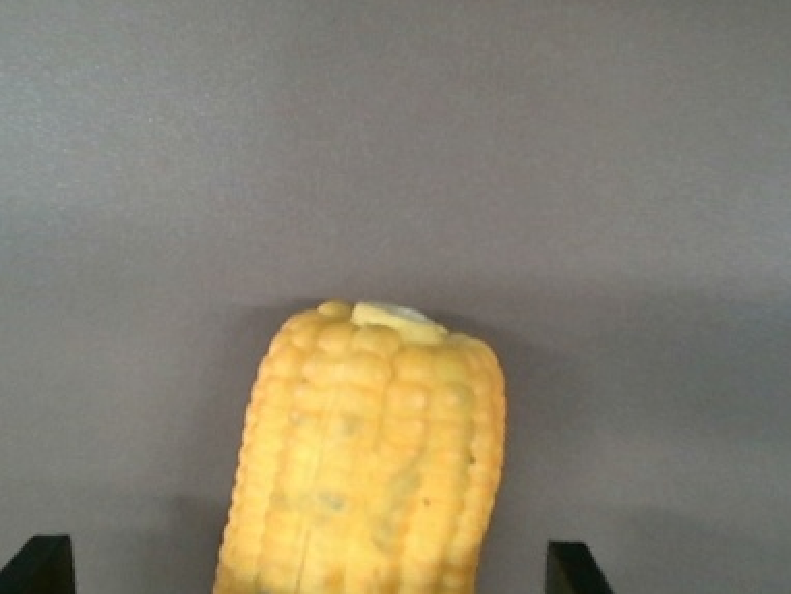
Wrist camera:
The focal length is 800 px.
The TCP reaches the yellow cob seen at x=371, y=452 after a tool-frame translation of 1 centimetre to the right, 3 centimetres up and 2 centimetres back.
